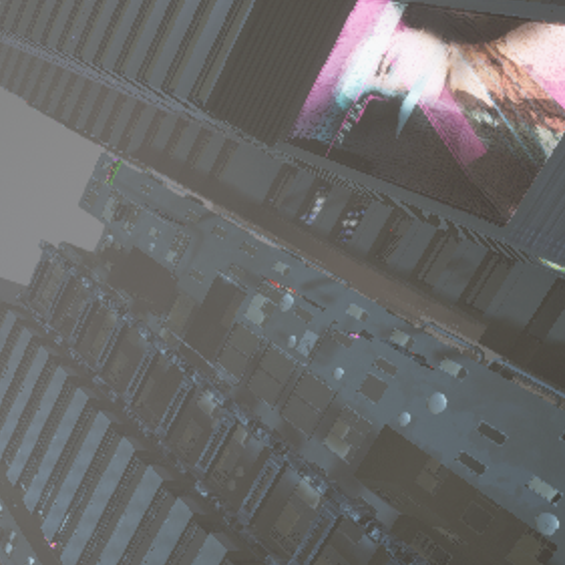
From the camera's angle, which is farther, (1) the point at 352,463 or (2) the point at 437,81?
(2) the point at 437,81

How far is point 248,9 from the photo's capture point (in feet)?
123

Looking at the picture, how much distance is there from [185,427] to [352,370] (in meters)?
11.7

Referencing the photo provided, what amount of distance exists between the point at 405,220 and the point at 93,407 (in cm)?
2158

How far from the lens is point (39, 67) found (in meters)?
65.9

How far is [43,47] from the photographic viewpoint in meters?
54.5

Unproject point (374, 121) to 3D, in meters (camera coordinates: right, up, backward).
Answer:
(7.20, 12.21, -55.22)

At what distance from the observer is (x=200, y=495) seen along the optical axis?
32.3m

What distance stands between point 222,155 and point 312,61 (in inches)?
409

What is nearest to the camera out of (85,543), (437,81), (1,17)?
(85,543)

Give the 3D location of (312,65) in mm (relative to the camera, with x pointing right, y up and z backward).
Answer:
(1478, 11172, -37471)

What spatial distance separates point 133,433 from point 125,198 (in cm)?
1766

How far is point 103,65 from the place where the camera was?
45840 mm

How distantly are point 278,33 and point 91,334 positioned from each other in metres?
23.2

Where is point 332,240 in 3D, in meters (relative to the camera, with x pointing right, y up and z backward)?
(2.74, 2.07, -37.66)

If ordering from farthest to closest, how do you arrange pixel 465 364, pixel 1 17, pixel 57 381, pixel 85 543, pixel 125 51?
pixel 1 17
pixel 125 51
pixel 57 381
pixel 85 543
pixel 465 364

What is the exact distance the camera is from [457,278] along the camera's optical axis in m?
31.6

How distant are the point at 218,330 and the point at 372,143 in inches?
900

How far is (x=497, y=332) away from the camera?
29498 mm

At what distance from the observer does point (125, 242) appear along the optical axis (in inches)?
1831

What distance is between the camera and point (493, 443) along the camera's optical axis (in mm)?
26374

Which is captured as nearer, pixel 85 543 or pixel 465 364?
pixel 465 364

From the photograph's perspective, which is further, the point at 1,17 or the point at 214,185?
the point at 1,17
